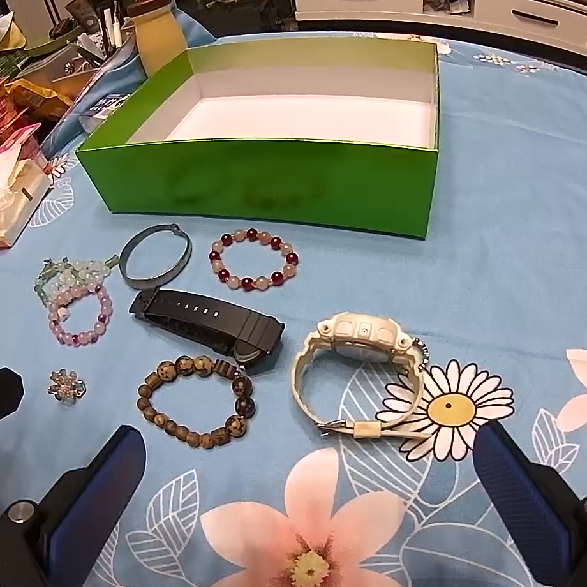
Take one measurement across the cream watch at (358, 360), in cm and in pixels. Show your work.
True span ~ 6.0 cm
Endpoints: (357, 438), (360, 313)
Span in the image = sqrt((360 - 357)**2 + (438 - 313)**2) = 125 px
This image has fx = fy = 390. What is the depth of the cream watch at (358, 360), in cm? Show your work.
Depth = focal length * true span / span in the image = 390 * 6.0 / 125 = 18.7 cm
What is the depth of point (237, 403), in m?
0.205
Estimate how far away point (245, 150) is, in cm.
23.1
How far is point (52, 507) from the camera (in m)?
0.066
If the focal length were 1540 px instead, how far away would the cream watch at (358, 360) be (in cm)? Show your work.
Depth = focal length * true span / span in the image = 1540 * 6.0 / 125 = 73.9 cm
